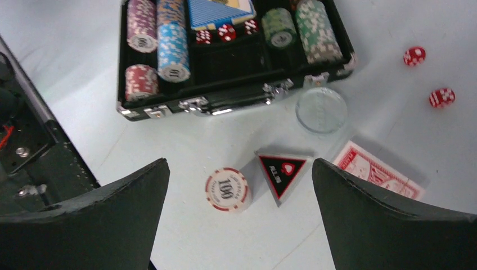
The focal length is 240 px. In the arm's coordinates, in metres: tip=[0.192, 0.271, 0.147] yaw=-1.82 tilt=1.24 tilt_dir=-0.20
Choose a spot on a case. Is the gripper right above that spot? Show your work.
Case: at (235, 98)
Spot straight below the gripper: (258, 193)
Offset right in the image ≈ -0.023 m
Offset up in the image ≈ 0.112 m
Image right, in the arm's axes = (cos(yaw), sin(yaw)) = (cos(-1.82), sin(-1.82)) = (-0.247, -0.969)
Image up, in the arm's axes = (-sin(yaw), cos(yaw)) = (0.969, -0.247)
Move = offset right × image right + offset up × image up = -0.023 × (-0.247, -0.969) + 0.112 × (0.969, -0.247) = (0.114, -0.005) m
Target = tip + move = (0.192, 0.271) + (0.114, -0.005) = (0.306, 0.266) m
Length of the move = √(0.114² + (-0.005)²) = 0.114 m
Lined up (within 0.02 m)? 0.114 ≥ 0.02, so no
